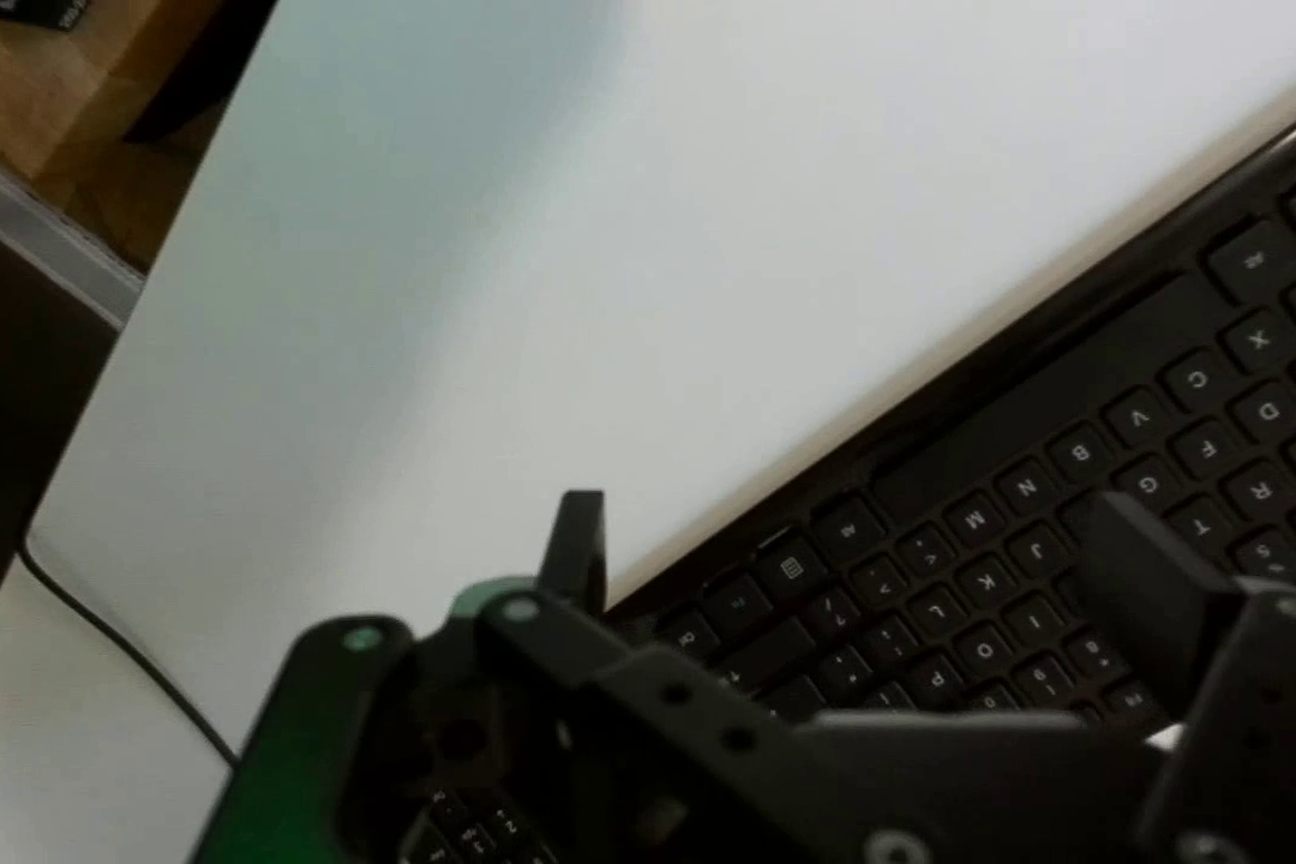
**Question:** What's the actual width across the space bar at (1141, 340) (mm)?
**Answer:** 18 mm or so.

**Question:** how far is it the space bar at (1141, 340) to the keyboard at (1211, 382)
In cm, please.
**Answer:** Just about 2.2 cm.

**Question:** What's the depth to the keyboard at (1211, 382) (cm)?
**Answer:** Roughly 25.4 cm.

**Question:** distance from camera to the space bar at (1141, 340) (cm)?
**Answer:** The space bar at (1141, 340) sits about 25.8 cm away.

